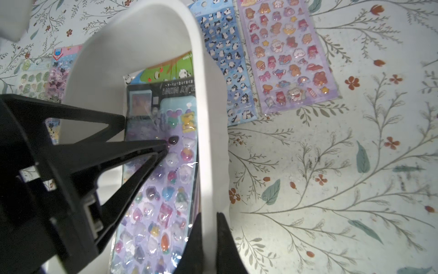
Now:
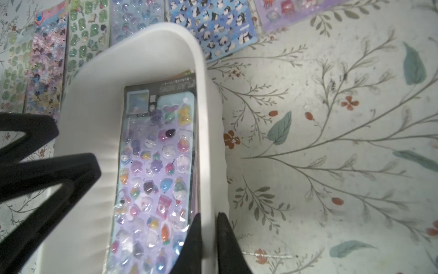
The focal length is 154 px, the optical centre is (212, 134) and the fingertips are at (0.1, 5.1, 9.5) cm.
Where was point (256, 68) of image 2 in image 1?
[255, 140]
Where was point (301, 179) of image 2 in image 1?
[285, 234]
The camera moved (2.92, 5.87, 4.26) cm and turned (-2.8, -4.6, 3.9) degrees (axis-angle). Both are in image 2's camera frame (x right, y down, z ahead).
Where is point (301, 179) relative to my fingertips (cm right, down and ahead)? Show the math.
Match in image 1: (285, 234)
Lens distortion: small, but non-square pixels can throw off triangulation
Depth ≈ 13.9 cm
Right of the camera ≈ 8.1 cm
Down from the camera ≈ 3.8 cm
Offset = (right, down, depth) - fingertips = (8.1, 3.8, 13.9) - (0.1, 5.1, 9.5) = (8.0, -1.3, 4.4) cm
Between the fingers? no
